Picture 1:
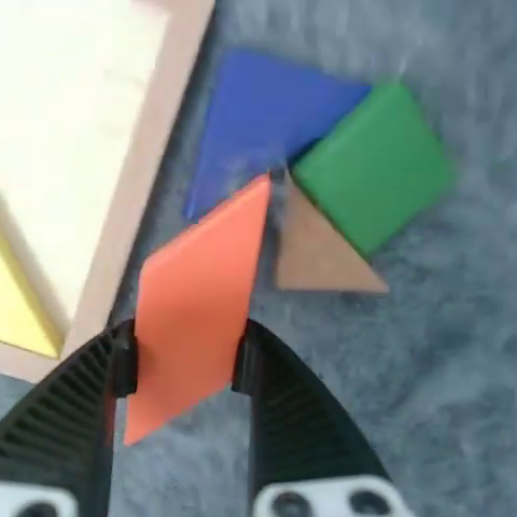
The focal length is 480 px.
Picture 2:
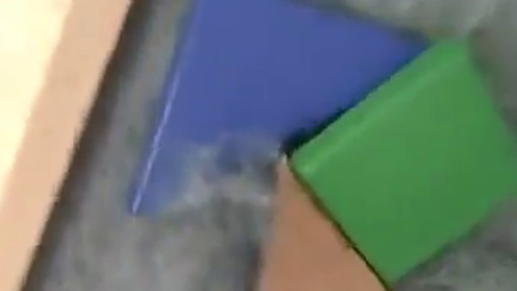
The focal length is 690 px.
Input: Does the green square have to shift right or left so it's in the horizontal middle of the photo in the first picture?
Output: left
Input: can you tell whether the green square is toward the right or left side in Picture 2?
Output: right
